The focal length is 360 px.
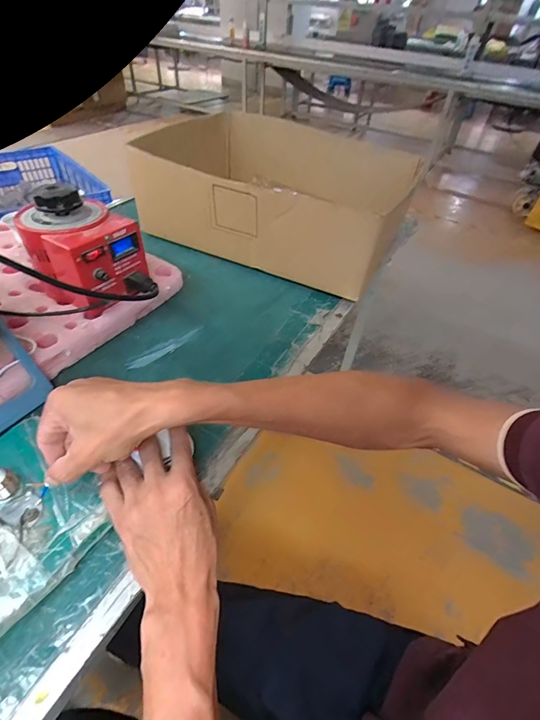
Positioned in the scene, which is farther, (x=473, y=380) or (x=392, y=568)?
(x=473, y=380)

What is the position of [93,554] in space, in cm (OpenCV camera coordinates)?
(-16.0, 17.6, 32.8)

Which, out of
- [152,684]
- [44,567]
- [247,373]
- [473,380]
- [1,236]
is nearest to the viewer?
[152,684]

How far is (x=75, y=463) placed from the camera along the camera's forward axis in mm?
301

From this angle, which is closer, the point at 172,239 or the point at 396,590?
the point at 172,239

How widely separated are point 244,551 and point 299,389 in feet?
2.84

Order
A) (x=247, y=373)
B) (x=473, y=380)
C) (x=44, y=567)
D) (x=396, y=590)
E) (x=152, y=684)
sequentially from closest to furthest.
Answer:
(x=152, y=684), (x=44, y=567), (x=247, y=373), (x=396, y=590), (x=473, y=380)

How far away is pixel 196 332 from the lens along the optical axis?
21.07 inches

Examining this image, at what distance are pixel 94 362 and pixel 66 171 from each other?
1917 mm

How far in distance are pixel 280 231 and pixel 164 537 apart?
0.49 metres

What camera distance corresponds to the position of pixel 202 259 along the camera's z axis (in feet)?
2.18

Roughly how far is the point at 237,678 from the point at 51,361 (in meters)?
0.44

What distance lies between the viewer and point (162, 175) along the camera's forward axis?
1.974 ft

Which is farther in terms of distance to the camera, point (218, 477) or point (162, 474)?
point (218, 477)

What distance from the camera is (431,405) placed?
33.2cm

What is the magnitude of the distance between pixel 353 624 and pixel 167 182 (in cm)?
71.5

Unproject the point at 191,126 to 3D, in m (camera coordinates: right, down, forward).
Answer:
(-0.168, -0.502, 0.775)

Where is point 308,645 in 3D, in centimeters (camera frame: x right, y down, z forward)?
(4.6, 34.5, 43.8)

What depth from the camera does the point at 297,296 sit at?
609mm

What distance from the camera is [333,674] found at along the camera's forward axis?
41.6 centimetres

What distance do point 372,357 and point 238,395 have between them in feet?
4.61

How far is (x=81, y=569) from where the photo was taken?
318 mm

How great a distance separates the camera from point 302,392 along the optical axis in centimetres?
30.6
